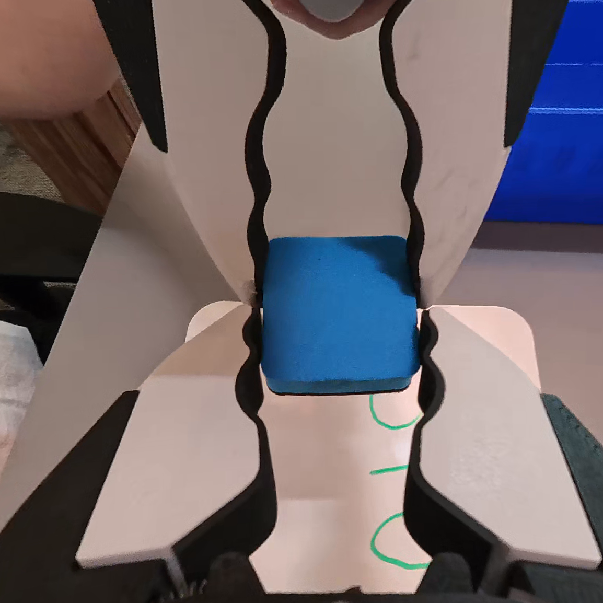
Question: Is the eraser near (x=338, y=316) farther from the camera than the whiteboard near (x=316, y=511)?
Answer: nope

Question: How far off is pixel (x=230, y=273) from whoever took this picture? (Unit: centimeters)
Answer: Close to 13.5 centimeters.

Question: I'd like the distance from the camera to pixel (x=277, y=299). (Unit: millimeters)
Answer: It's about 134 millimeters away.

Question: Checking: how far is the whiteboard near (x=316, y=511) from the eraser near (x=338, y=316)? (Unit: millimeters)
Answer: Around 149 millimeters, point to point.

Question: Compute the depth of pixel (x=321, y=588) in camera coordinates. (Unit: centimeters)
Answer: I'd say 20.8 centimeters.

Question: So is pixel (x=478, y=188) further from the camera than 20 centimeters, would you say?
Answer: nope

